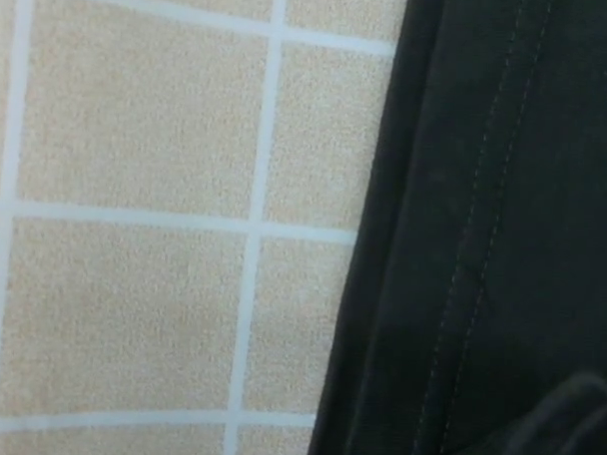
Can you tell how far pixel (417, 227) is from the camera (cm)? roughly 18.3 centimeters
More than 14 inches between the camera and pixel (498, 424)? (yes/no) no
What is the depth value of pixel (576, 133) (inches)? roughly 7.3 inches
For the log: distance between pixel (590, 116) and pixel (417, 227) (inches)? roughly 1.7 inches
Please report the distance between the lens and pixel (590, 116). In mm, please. roughly 185 millimeters
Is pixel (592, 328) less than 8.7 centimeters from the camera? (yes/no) no
